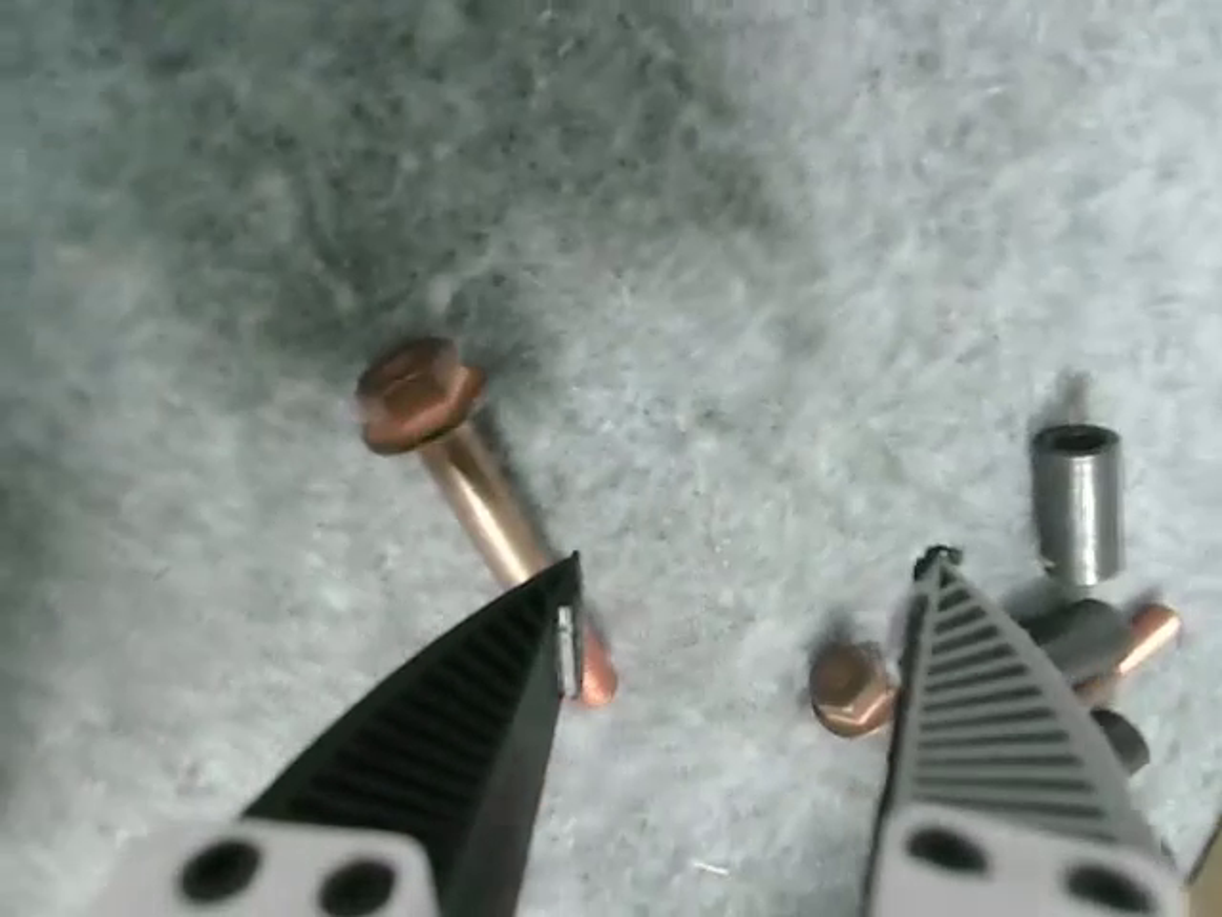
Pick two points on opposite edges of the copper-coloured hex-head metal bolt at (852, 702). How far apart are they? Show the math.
Real span ~ 1.9 cm
Endpoints: (852, 642), (852, 736)
Apparent span = 736 - 642 = 94 px
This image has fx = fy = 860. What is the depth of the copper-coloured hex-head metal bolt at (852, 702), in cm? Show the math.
Depth = focal length * real span / apparent span = 860 * 1.9 / 94 = 17.4 cm
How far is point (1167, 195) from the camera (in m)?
0.205
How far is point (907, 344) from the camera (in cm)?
17.9
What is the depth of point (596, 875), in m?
0.175
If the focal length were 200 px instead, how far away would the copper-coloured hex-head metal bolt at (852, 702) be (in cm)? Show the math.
Depth = focal length * real span / apparent span = 200 * 1.9 / 94 = 4.0 cm
